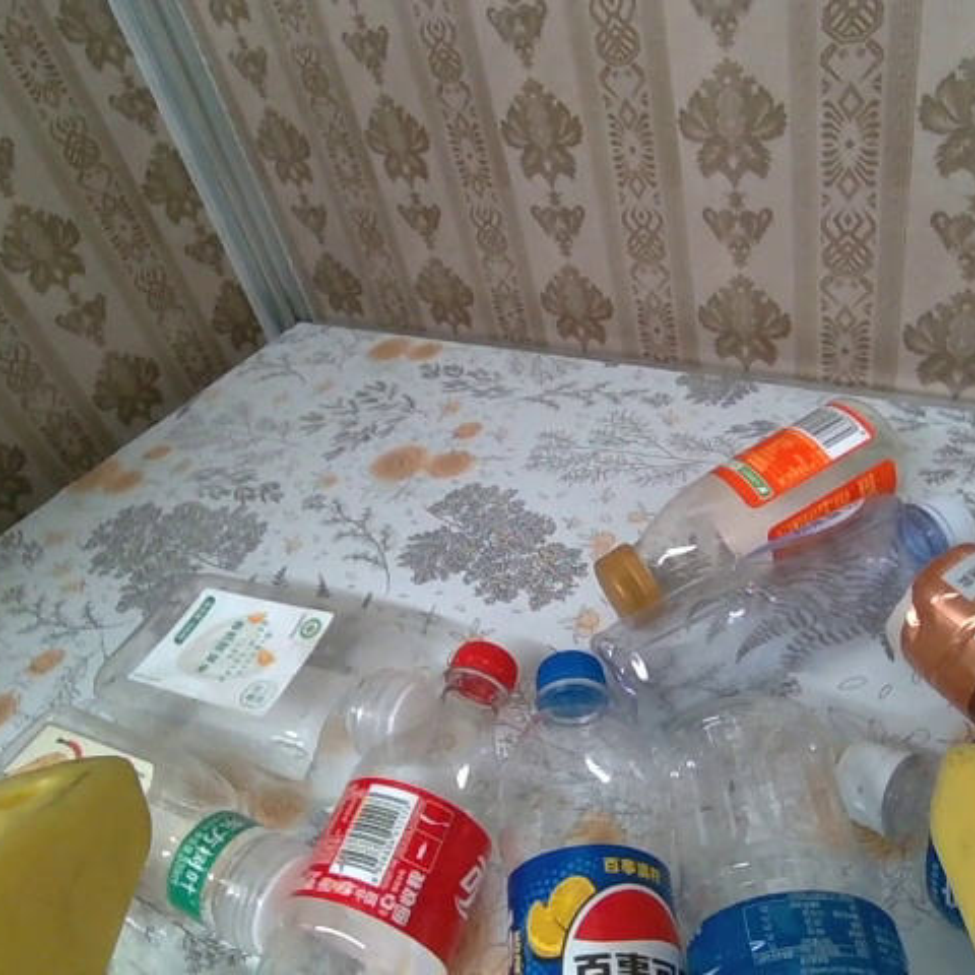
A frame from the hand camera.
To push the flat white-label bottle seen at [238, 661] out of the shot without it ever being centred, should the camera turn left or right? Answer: Right.
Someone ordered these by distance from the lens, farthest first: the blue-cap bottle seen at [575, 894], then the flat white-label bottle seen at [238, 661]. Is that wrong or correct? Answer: Wrong.
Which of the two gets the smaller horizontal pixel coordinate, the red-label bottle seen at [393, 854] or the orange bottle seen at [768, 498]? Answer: The red-label bottle.
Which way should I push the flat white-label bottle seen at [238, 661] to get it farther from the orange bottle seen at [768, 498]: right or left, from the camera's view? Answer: Left.
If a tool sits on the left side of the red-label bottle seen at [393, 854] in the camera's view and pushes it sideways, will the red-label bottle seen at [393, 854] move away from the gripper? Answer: No.
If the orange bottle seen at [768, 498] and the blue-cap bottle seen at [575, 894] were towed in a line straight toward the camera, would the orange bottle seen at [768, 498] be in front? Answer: No.
